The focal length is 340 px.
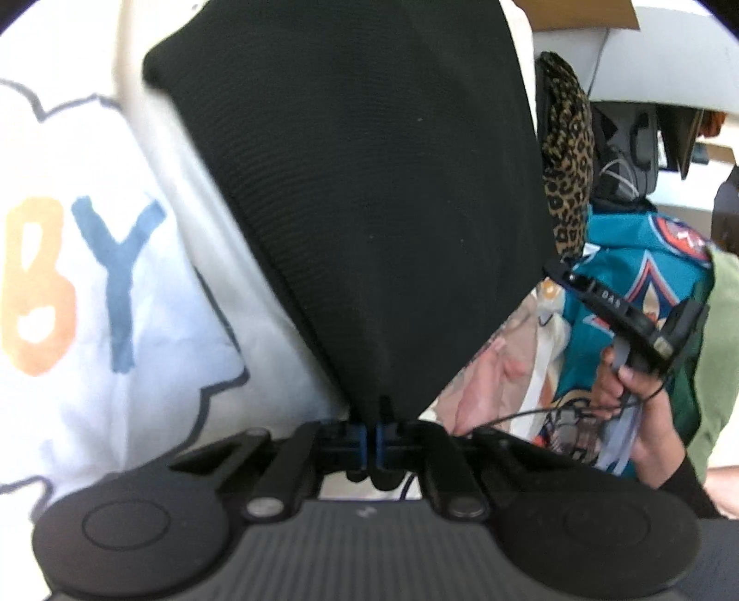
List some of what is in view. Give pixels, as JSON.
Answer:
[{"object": "black skirt", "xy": [370, 185]}, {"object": "white blanket", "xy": [93, 278]}]

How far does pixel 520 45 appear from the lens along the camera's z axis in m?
0.290

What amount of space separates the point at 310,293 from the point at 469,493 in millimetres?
94

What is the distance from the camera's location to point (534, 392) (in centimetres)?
38.0

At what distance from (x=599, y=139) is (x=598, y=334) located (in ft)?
1.398

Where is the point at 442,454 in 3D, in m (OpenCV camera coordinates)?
(0.018, 0.033, 0.079)

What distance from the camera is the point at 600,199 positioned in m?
0.468

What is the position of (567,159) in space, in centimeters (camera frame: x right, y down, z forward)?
(23.1, -18.7, 31.5)

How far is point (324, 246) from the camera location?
0.130 metres

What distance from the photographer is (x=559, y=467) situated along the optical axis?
6.9 centimetres

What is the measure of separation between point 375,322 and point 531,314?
24.1cm

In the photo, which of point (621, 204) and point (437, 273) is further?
point (621, 204)

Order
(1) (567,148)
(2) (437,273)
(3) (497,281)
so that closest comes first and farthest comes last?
(2) (437,273) < (3) (497,281) < (1) (567,148)

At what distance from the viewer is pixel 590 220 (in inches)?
18.34

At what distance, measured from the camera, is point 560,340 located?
1.513 feet

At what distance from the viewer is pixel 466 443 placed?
3.55 inches

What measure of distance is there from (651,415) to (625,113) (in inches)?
28.19

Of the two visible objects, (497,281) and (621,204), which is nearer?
(497,281)
